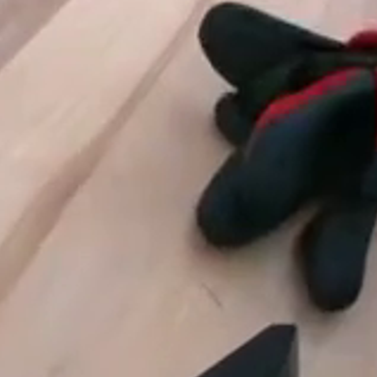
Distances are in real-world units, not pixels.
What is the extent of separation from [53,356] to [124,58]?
0.132 m

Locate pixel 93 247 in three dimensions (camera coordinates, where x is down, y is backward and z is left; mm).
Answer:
(19, -258, 29)

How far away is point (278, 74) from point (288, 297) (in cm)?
8.4

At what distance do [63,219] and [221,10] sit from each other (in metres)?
0.100

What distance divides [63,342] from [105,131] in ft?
0.283

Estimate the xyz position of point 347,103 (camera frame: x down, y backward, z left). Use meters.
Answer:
(-0.029, -0.262, -0.055)

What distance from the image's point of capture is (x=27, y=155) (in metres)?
0.275

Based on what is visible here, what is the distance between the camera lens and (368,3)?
39.4 cm

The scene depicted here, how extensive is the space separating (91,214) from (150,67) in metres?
0.079

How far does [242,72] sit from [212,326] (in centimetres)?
10.1

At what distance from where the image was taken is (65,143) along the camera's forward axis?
28.3 centimetres

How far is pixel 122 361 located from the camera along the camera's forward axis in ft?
0.772

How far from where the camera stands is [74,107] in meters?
0.294

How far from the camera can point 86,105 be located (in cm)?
29.7

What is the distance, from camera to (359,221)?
26.9cm

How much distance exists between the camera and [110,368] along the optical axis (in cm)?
23.3

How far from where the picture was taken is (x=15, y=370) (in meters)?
0.226

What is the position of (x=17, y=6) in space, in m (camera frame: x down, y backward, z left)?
(-0.070, -0.320, 0.063)
